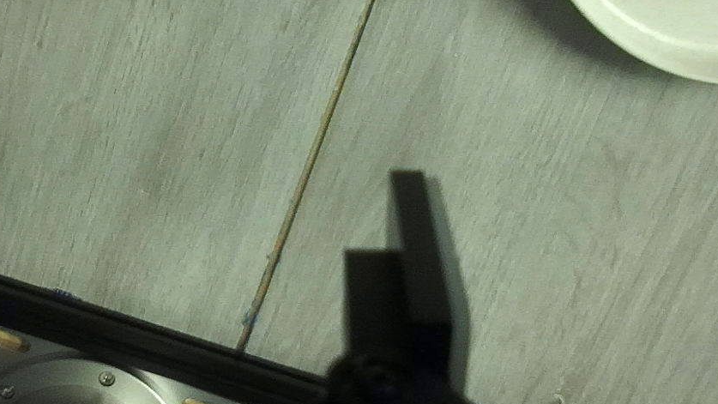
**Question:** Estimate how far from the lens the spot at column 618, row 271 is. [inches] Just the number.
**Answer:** 20.6

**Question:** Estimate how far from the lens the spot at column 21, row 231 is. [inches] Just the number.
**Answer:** 19.3

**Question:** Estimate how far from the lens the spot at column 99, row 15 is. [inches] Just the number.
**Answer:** 18.3

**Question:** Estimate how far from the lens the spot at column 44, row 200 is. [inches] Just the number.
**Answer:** 19.1

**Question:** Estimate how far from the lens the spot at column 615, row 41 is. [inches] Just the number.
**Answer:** 19.3

